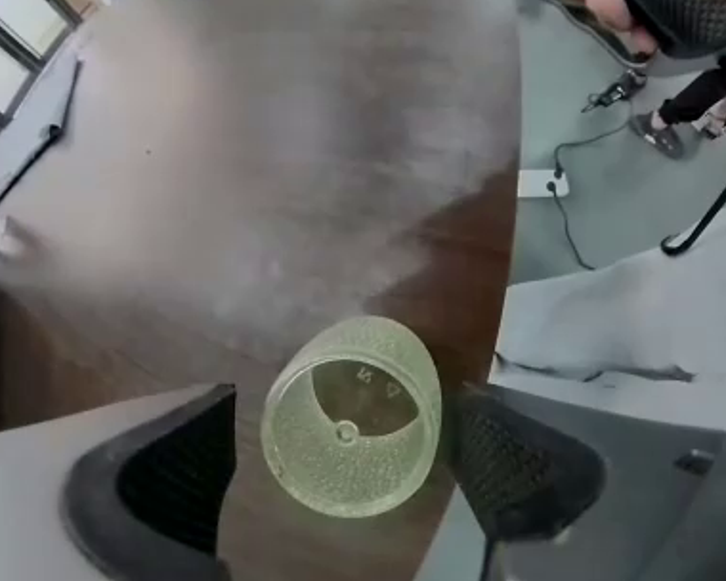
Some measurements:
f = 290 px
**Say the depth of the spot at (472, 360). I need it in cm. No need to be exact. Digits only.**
17

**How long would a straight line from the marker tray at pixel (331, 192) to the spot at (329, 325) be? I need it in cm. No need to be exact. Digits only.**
No marker tray visible

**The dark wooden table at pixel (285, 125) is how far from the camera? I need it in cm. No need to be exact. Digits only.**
20

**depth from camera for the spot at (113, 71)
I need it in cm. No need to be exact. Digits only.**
25

